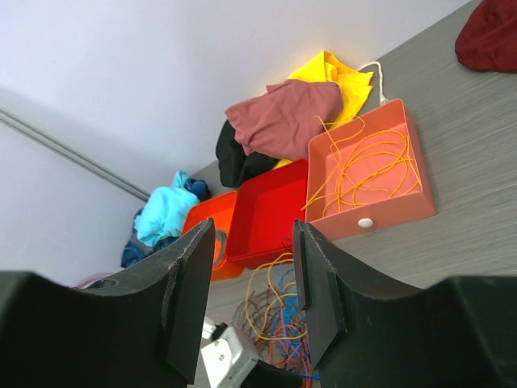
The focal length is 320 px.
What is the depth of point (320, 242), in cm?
11.6
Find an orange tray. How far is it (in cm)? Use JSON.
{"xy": [218, 208], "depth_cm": 79.1}
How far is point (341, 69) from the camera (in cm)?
69.3
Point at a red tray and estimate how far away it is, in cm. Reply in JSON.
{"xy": [270, 202], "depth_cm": 69.5}
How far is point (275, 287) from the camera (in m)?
0.569
